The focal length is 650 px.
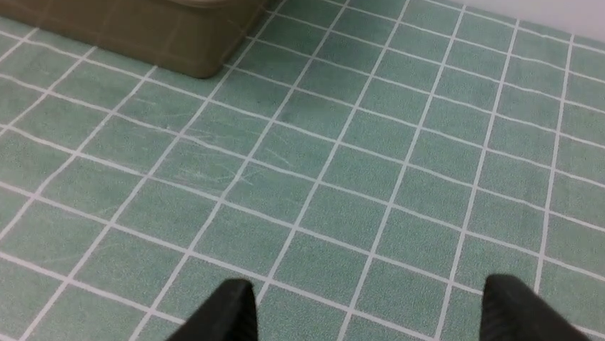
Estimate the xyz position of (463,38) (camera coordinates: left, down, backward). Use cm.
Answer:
(-13.6, -11.1, -53.8)

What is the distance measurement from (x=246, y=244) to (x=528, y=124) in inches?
9.13

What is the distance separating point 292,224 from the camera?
1.283 ft

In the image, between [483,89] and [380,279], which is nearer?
[380,279]

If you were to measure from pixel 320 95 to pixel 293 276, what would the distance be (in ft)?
0.52

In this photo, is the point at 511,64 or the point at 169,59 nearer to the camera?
the point at 169,59

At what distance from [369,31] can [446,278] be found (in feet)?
0.80

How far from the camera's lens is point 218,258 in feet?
1.22

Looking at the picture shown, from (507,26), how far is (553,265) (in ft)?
0.83

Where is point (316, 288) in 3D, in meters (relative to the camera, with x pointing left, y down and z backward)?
(-0.008, 0.066, -0.362)

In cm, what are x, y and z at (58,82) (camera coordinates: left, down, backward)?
(16.8, -6.1, -46.2)

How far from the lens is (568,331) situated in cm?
9.2

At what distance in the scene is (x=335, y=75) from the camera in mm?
491

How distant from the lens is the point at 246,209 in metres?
0.40

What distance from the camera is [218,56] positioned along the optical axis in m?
0.46

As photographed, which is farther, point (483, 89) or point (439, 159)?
point (483, 89)

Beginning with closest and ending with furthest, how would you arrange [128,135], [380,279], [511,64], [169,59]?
1. [380,279]
2. [128,135]
3. [169,59]
4. [511,64]

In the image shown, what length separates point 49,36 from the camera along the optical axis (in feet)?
1.63

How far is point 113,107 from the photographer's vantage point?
44.8cm

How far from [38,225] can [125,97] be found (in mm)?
115

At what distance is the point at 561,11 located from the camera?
1.792 feet

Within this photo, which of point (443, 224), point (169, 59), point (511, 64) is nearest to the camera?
point (443, 224)

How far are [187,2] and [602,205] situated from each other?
0.969ft
